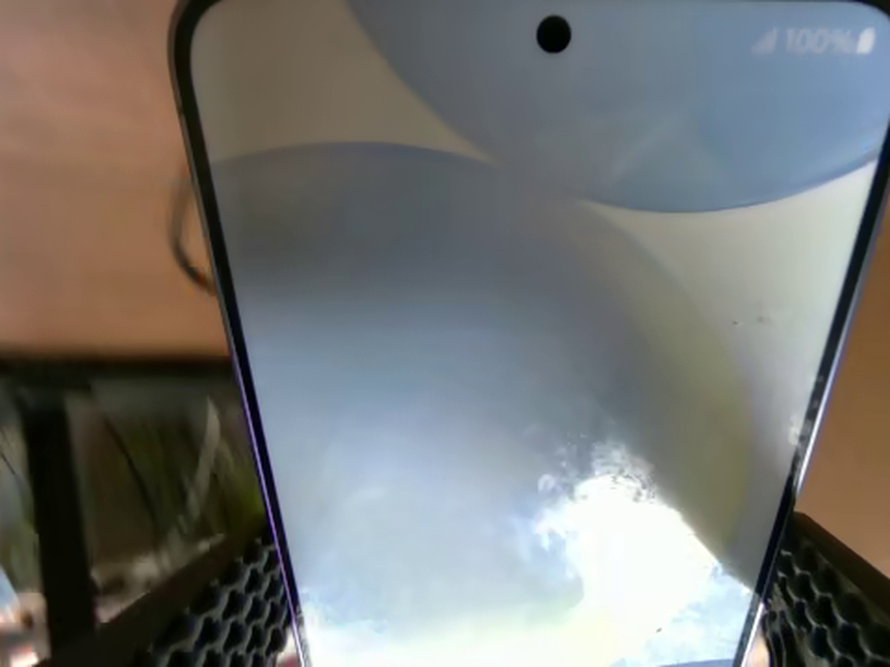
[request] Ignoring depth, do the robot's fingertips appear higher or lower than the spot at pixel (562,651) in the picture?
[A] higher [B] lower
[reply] [A]
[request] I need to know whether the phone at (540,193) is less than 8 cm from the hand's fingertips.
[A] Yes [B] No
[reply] [A]
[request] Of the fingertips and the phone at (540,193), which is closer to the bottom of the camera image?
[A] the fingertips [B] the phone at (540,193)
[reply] [A]
